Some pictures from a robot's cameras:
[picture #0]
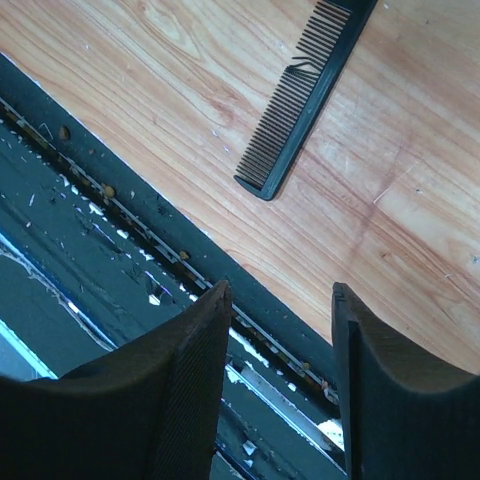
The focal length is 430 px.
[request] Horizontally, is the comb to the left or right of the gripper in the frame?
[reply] Right.
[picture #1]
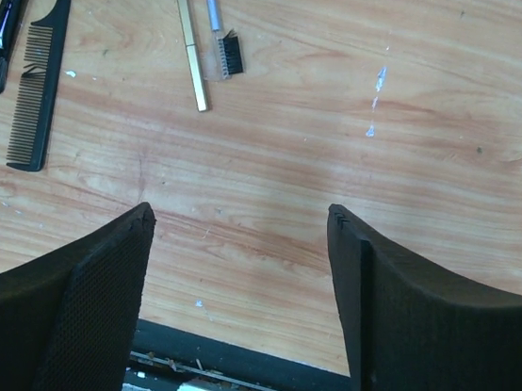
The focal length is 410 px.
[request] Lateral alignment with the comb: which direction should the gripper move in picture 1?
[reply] Left.
